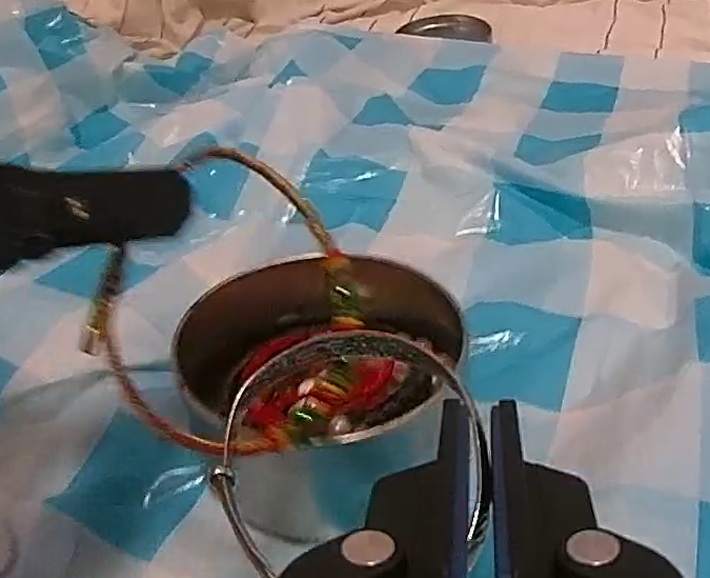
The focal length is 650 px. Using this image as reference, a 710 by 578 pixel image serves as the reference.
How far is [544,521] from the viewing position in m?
0.087

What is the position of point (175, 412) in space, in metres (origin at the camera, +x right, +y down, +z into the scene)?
(-0.072, 0.048, 0.247)

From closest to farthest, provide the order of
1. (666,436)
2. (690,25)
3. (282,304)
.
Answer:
(666,436) < (282,304) < (690,25)

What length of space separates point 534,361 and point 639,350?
0.142ft

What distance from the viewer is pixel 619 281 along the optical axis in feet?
0.920

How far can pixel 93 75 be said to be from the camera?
1.752 ft

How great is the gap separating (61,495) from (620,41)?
58.9 cm

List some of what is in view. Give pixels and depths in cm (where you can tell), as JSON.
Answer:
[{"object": "round metal tin", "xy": [309, 496], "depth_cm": 18.7}, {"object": "bracelet", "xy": [130, 380]}, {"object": "thin silver bangle", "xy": [241, 506]}]

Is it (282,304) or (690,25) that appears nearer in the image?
(282,304)

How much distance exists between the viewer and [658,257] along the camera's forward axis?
295 millimetres

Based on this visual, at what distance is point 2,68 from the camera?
45.5 cm

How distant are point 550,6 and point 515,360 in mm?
540

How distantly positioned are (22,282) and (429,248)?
21.9 centimetres

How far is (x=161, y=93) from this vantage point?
22.67 inches

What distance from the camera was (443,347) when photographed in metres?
0.218

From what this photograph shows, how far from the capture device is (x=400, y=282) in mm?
241

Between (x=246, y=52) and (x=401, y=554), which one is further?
(x=246, y=52)

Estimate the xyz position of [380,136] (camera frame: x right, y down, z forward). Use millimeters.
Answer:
(14, -95, 398)
